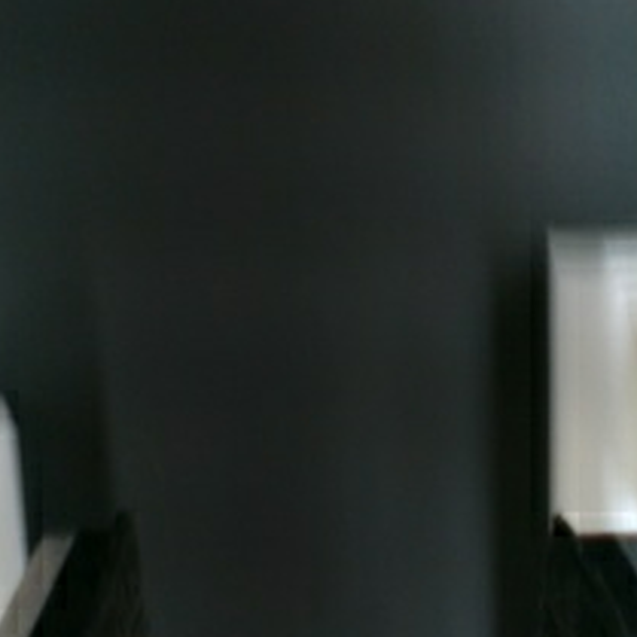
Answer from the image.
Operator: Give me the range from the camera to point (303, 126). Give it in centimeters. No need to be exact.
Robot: 16cm
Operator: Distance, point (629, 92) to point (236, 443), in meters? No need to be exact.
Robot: 0.15m
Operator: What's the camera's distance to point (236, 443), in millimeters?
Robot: 170mm
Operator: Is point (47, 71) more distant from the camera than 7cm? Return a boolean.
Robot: true
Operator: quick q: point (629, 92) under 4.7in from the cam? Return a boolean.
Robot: false
